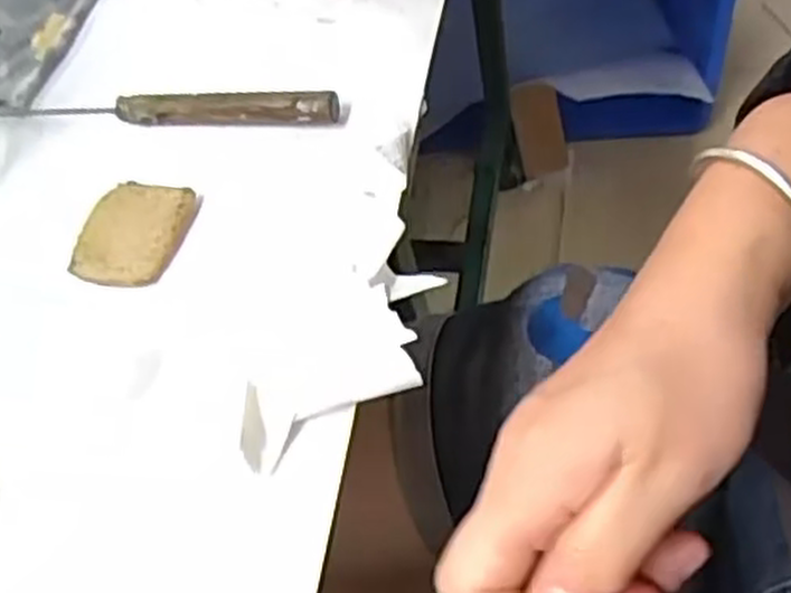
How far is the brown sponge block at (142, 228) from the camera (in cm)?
31.5
